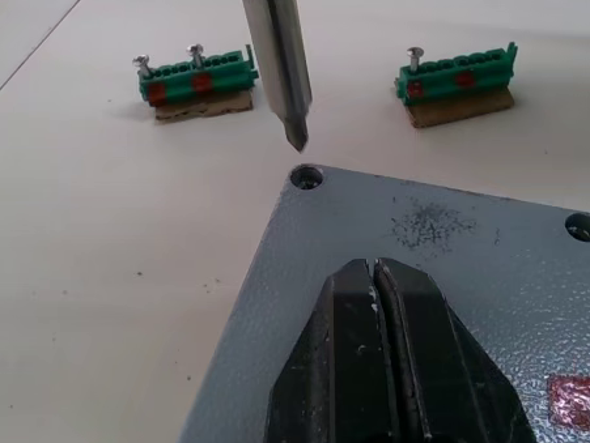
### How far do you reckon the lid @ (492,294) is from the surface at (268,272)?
0.045 m

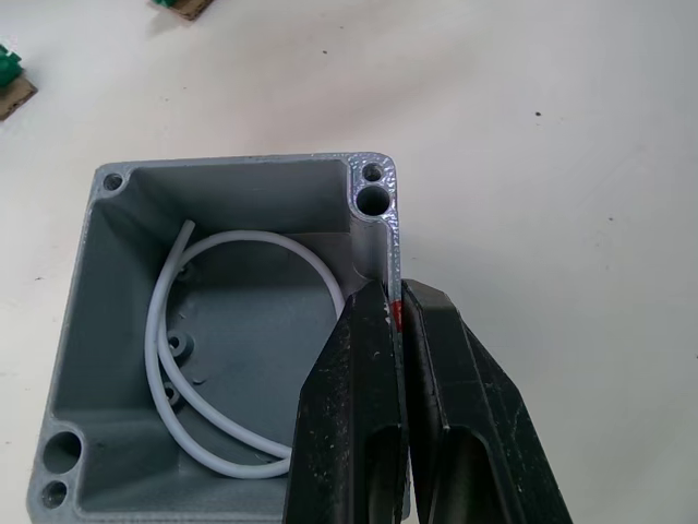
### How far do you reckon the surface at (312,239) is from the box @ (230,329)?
0.035 m

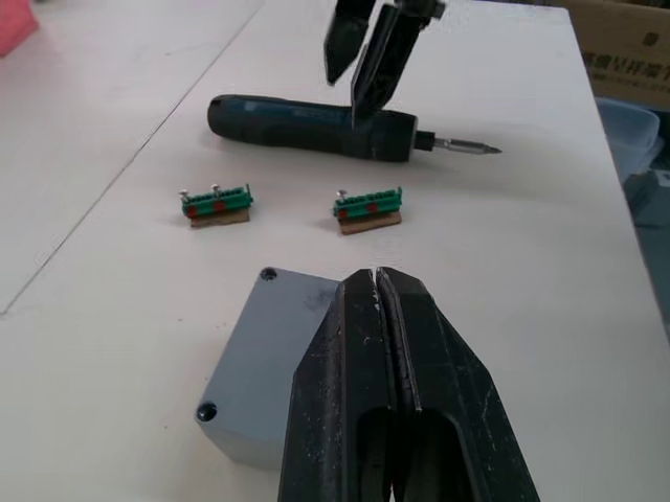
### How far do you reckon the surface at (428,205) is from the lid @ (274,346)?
0.182 m

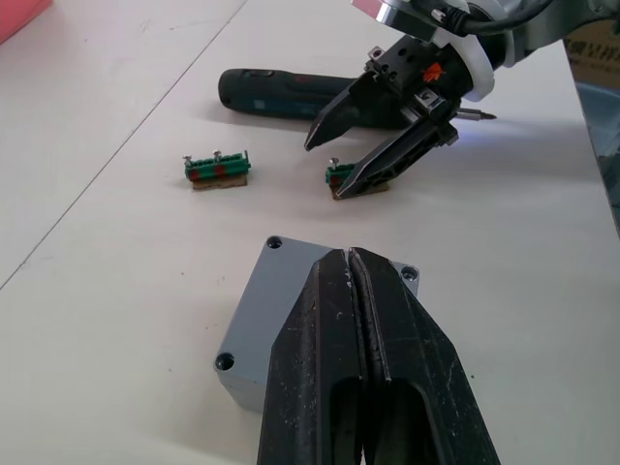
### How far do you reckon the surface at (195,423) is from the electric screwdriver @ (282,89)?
0.249 m

